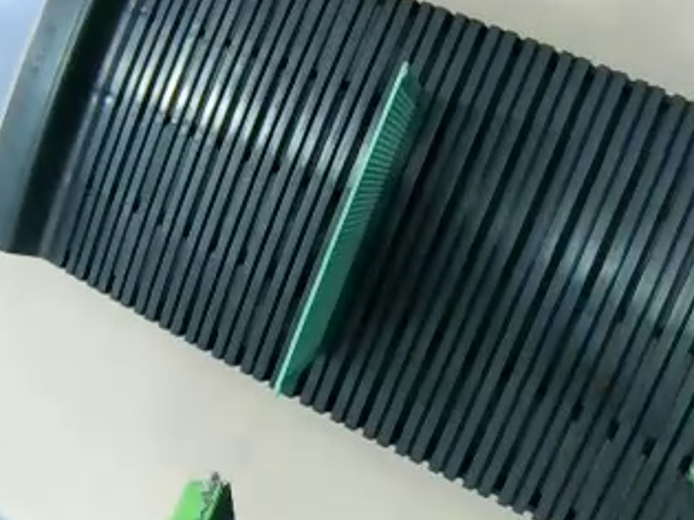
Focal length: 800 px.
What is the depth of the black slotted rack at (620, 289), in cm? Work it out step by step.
True size ≈ 17.7 cm
Opposite edges: (440, 471), (614, 70)
Apparent size = sqrt((614 - 440)^2 + (471 - 70)^2) = 437 px
Distance from the camera = focal length * true size / apparent size = 800 * 17.7 / 437 = 32.4 cm
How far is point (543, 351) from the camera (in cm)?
31.1
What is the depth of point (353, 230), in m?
0.31
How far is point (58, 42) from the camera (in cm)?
34.0
